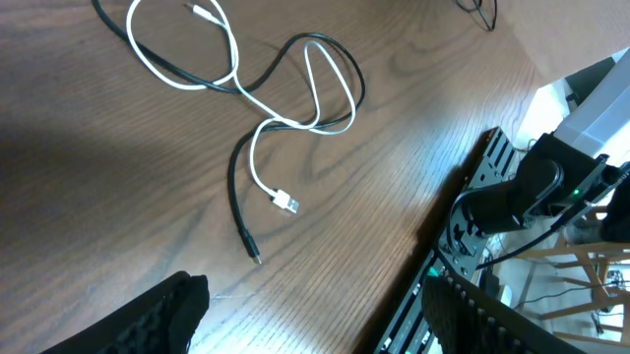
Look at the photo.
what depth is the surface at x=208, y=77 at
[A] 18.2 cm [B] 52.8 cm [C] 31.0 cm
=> C
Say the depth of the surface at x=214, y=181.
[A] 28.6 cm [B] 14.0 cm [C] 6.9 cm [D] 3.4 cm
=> A
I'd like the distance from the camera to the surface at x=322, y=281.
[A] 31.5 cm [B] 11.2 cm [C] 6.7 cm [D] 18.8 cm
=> A
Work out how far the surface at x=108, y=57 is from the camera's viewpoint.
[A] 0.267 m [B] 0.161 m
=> A
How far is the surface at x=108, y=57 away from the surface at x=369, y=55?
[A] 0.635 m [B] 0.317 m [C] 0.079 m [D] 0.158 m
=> B
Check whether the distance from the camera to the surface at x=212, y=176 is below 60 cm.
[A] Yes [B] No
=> A
